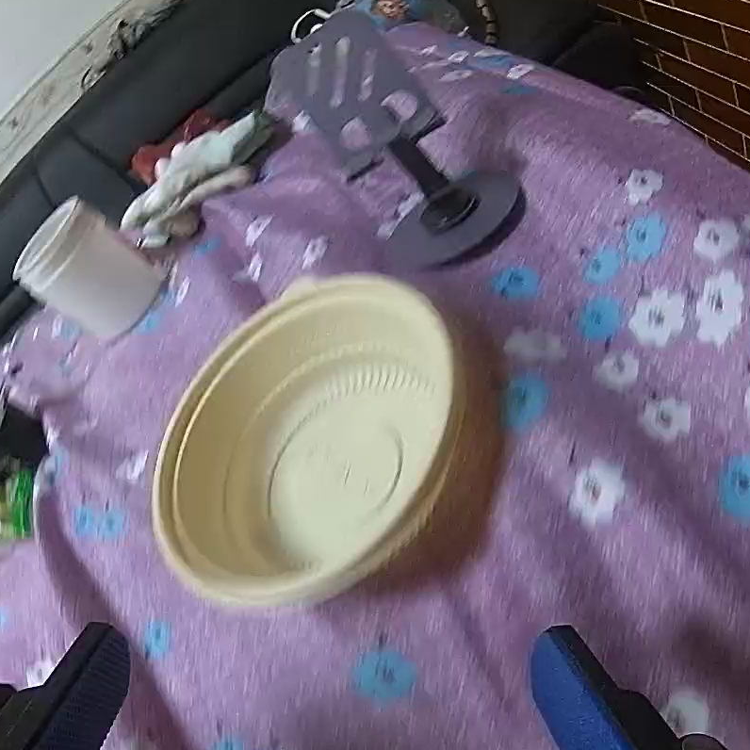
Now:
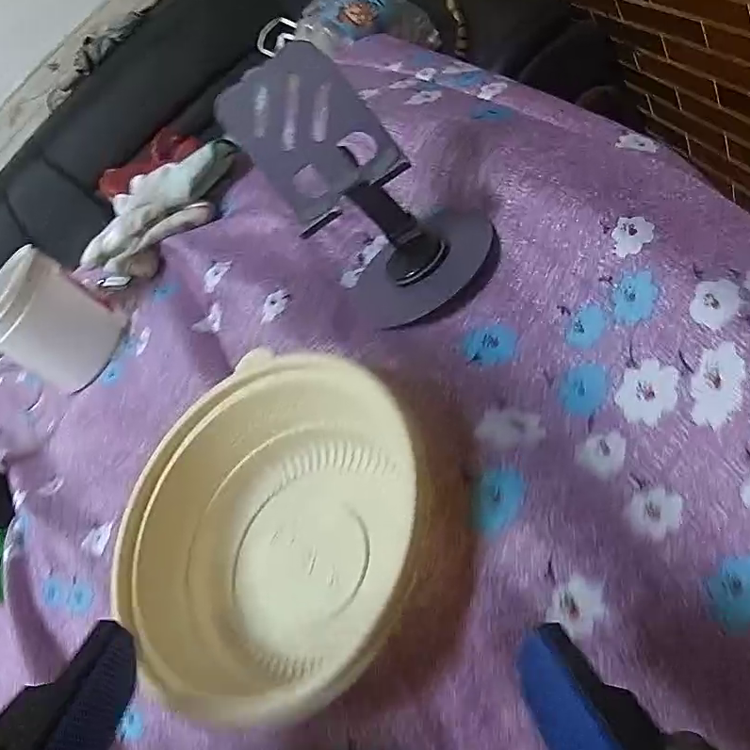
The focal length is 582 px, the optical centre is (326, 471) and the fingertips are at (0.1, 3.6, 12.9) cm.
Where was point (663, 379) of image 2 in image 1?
[672, 306]
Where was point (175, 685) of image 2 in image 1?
[209, 591]
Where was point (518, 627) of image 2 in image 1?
[544, 512]
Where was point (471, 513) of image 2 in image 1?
[500, 414]
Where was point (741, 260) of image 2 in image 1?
[740, 207]
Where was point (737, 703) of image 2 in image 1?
out of view
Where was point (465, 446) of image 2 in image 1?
[494, 359]
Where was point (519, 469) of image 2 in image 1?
[543, 377]
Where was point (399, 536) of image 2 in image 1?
[431, 442]
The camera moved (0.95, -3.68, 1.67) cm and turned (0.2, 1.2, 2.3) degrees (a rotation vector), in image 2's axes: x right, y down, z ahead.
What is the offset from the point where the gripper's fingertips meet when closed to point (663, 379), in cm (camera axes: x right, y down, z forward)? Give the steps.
Match in image 1: (672, 306)
Lens distortion: too large to triangulate
Depth by eye ≈ 17.8 cm
Right of the camera ≈ 11.9 cm
Down from the camera ≈ -3.2 cm
Offset = (right, down, depth) − fingertips = (11.9, -3.2, 17.8) − (0.1, 3.6, 12.9) = (11.8, -6.8, 4.9) cm
Between the fingers? no
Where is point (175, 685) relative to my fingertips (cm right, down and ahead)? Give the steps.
Match in image 1: (209, 591)
Lens distortion: too large to triangulate
Depth by eye ≈ 20.3 cm
Right of the camera ≈ -5.7 cm
Down from the camera ≈ 8.0 cm
Offset = (right, down, depth) − fingertips = (-5.7, 8.0, 20.3) − (0.1, 3.6, 12.9) = (-5.8, 4.4, 7.4) cm
Between the fingers? no
